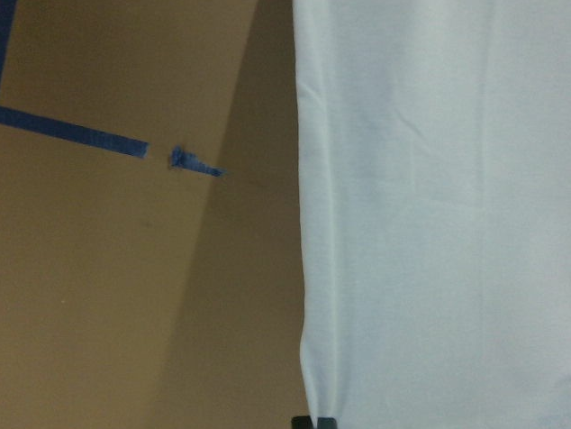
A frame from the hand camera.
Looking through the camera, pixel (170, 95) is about 9.9 inches away.
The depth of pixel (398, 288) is 9.9 inches.
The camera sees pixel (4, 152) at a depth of 9.7 inches.
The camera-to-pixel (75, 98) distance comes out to 9.7 inches.
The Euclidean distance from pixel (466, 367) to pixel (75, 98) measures 11.5 inches.
